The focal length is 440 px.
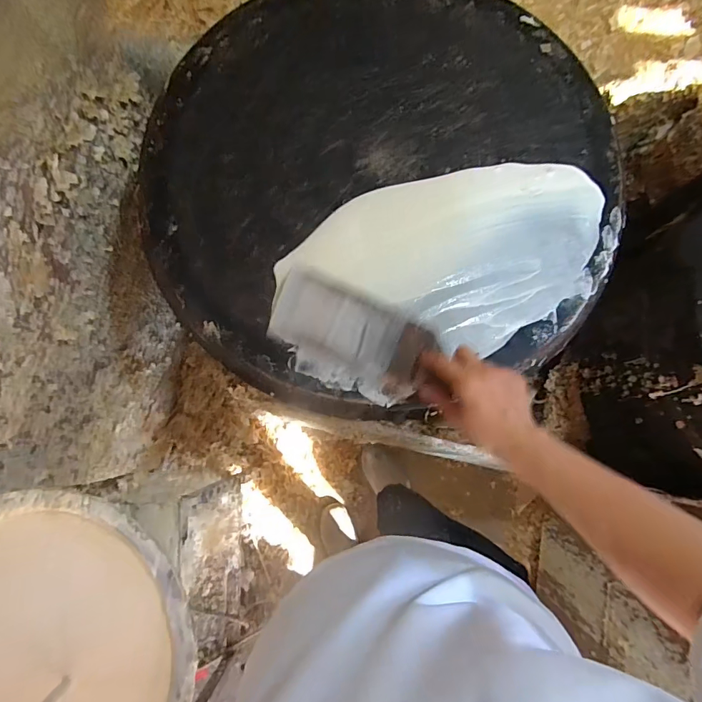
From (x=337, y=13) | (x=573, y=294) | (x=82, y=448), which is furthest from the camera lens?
(x=82, y=448)

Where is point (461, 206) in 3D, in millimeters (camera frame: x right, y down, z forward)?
(142, -185, 561)

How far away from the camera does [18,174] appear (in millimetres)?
589

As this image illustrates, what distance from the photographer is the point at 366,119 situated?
1.841 feet

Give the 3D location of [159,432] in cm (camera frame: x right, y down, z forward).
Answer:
(-47.6, 20.1, 108.4)

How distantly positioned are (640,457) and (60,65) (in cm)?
116.2

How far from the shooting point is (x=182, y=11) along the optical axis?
2.365 feet

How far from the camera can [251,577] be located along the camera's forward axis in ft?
3.81

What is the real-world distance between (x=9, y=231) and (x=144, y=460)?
24.45 inches

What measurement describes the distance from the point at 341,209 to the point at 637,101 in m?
0.61

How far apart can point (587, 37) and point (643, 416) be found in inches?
25.70

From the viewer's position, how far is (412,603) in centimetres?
31.5

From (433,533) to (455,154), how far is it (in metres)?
0.82

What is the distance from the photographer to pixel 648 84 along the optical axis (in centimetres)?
73.2

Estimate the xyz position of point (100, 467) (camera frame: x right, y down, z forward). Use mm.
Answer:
(-492, 230, 858)

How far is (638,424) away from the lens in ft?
2.58

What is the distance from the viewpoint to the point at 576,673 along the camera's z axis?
211mm

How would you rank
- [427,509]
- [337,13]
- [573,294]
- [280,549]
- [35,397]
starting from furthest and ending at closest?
1. [280,549]
2. [427,509]
3. [35,397]
4. [337,13]
5. [573,294]

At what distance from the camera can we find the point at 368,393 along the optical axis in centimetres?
52.2

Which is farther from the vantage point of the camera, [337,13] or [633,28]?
[633,28]

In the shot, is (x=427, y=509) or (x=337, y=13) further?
(x=427, y=509)

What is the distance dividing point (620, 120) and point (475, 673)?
3.037 ft

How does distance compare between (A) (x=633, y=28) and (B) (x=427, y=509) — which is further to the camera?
(B) (x=427, y=509)
